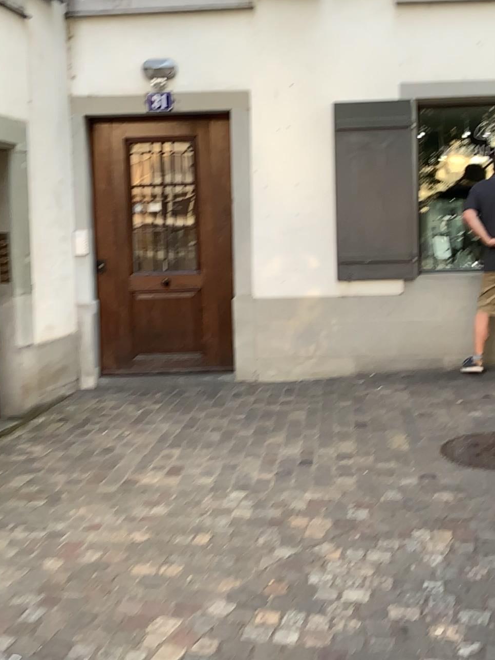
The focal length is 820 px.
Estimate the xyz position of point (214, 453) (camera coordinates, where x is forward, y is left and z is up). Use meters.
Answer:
(4.80, 0.19, -0.71)

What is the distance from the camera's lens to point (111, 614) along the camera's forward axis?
3.02m

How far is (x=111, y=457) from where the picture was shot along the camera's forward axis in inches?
192

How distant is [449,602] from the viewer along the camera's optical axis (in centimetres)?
298

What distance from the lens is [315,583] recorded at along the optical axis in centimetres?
317

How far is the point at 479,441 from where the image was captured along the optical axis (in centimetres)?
464

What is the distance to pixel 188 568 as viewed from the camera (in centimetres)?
336

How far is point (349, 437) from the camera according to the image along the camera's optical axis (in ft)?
16.2

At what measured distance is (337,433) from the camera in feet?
16.4

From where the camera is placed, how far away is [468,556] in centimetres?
332
